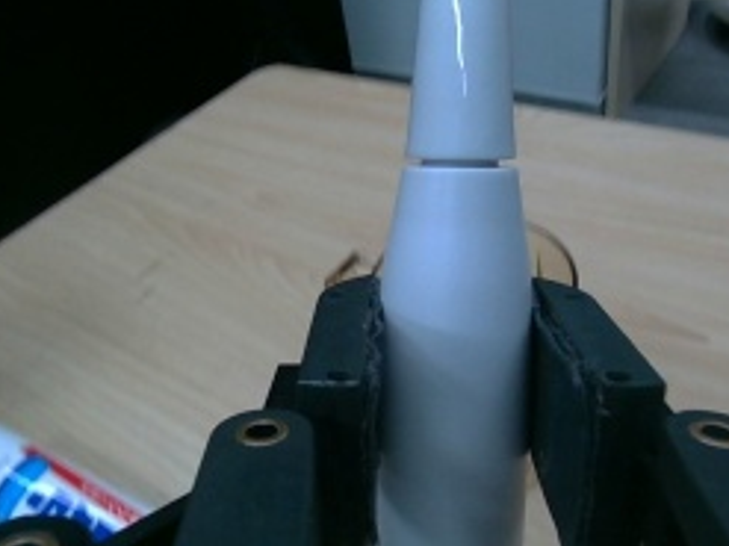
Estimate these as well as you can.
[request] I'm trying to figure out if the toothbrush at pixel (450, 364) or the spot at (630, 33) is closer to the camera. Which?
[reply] The toothbrush at pixel (450, 364).
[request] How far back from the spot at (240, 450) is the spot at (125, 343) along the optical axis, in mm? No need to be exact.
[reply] Around 332mm.
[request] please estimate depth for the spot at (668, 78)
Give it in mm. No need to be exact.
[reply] Around 1571mm.
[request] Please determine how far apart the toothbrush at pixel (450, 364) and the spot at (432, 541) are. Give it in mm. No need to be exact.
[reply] Around 27mm.
